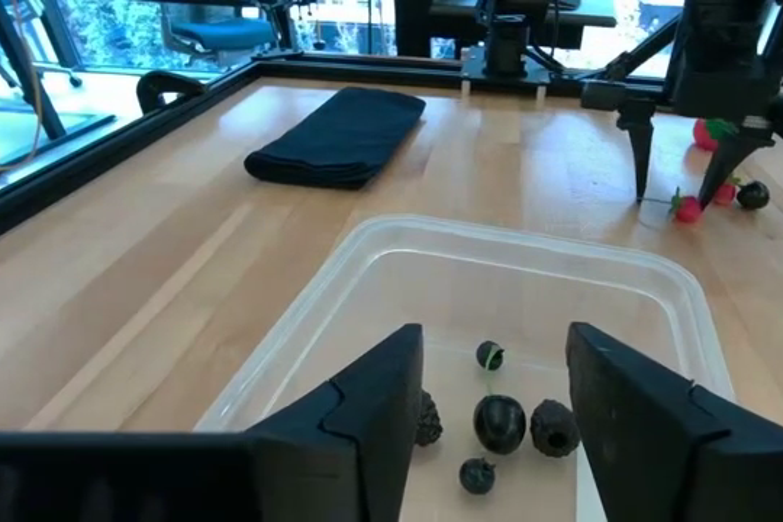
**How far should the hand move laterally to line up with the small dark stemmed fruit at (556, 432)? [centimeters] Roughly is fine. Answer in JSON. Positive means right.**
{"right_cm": 4}

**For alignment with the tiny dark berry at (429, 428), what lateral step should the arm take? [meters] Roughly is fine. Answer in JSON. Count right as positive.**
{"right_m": -0.02}

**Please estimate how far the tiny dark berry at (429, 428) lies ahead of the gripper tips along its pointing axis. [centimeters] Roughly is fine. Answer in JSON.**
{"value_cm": 9}

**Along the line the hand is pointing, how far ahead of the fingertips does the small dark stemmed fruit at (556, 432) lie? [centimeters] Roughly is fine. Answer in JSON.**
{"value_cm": 8}

